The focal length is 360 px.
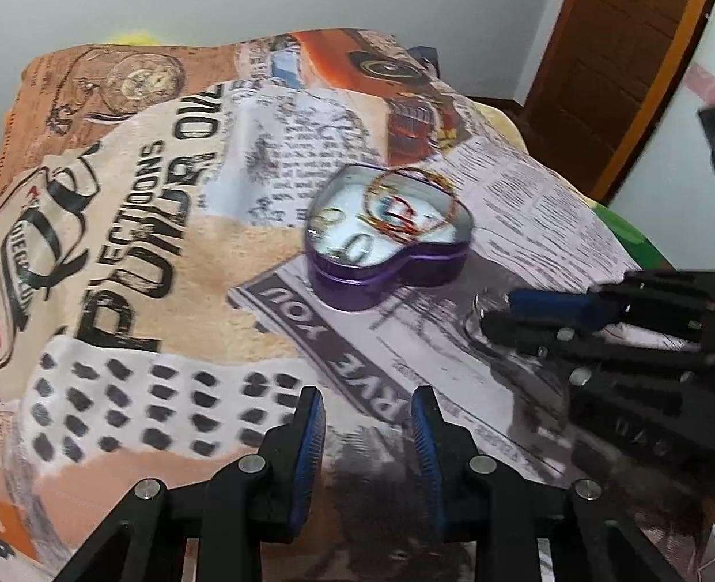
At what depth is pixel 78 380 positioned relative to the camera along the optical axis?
10.5 cm

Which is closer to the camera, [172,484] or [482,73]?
[172,484]

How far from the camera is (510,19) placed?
1356mm

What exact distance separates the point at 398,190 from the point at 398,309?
0.273 feet

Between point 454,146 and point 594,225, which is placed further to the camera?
point 454,146

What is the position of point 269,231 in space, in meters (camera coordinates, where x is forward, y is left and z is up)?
(0.228, 0.058, 0.040)

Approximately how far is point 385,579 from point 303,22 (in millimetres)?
1519

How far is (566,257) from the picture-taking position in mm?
230

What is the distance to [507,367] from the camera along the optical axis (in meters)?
0.170

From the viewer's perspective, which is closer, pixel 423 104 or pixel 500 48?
pixel 423 104

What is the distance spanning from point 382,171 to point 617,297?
0.543ft

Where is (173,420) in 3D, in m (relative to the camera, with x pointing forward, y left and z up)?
(0.114, 0.070, -0.047)

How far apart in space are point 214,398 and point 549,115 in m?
2.225

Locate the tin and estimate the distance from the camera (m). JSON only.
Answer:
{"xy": [387, 277], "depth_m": 0.185}

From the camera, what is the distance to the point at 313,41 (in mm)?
575

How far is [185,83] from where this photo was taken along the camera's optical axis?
0.395m

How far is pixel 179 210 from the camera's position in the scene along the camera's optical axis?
20.1cm

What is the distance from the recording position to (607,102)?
4.249 ft
